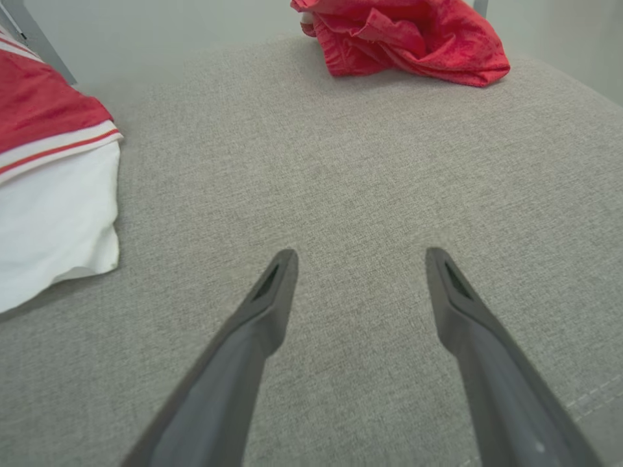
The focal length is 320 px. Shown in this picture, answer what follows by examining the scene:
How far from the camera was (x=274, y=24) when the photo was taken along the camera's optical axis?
2.290ft

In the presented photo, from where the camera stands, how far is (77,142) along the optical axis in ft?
0.767

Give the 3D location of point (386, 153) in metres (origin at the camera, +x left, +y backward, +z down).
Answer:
(-0.049, -0.204, -0.052)

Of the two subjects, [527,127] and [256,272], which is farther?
[527,127]

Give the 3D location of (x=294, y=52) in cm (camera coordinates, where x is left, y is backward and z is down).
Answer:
(1.6, -31.7, -17.7)

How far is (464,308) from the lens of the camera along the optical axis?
7.7 centimetres

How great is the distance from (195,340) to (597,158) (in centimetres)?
25.6

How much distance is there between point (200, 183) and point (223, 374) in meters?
0.162

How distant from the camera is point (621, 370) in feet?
0.389

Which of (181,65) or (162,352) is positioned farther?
(181,65)

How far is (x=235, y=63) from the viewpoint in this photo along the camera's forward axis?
1.056 ft

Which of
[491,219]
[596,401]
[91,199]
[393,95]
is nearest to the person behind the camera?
[596,401]

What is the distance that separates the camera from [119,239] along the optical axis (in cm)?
19.1

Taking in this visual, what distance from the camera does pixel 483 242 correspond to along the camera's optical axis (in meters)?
0.158

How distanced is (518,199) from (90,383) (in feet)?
0.761

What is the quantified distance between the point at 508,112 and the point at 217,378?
0.824ft

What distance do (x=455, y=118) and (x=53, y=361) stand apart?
0.881 feet

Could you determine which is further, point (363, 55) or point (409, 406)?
point (363, 55)

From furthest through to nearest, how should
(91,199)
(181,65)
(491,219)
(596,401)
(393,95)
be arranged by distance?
1. (181,65)
2. (393,95)
3. (91,199)
4. (491,219)
5. (596,401)

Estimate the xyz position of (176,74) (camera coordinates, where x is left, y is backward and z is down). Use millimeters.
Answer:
(130, -325, -155)

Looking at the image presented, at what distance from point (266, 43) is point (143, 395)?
34.4 cm

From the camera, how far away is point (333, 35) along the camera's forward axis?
24.3 cm

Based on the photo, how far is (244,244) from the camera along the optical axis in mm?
176
